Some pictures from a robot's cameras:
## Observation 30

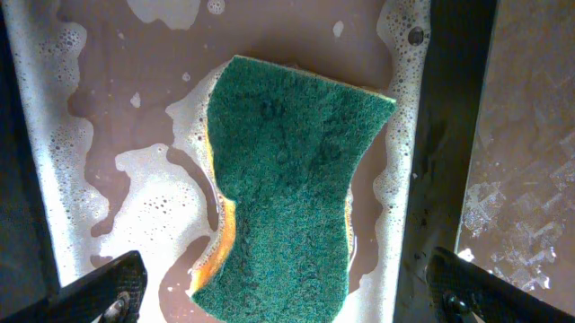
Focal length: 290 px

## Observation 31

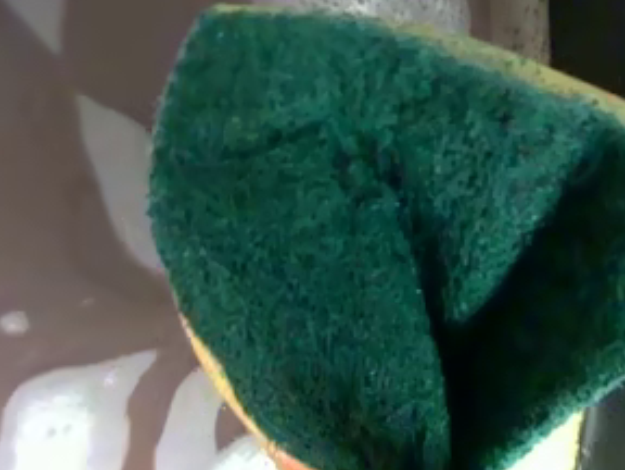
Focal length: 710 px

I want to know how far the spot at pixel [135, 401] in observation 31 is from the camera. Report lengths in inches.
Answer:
7.1 inches
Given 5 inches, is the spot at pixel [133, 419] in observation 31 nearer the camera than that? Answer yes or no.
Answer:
no
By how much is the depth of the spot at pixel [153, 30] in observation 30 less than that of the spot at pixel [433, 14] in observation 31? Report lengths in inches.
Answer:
1.2 inches
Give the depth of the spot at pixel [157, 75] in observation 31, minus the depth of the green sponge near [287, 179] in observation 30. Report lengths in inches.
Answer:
2.0 inches
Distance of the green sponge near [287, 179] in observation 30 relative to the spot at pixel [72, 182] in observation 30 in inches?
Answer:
4.2 inches
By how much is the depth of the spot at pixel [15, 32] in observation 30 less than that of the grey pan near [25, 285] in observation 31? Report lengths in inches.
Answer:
2.2 inches
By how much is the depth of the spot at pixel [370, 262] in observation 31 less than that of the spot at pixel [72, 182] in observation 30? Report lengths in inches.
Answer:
2.0 inches
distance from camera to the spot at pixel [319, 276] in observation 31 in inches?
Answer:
3.5 inches
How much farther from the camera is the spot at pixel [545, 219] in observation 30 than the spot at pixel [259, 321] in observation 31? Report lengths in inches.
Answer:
2.7 inches
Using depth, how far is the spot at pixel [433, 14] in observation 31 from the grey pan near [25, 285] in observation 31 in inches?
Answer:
4.4 inches
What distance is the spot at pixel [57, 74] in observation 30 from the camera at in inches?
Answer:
4.9 inches
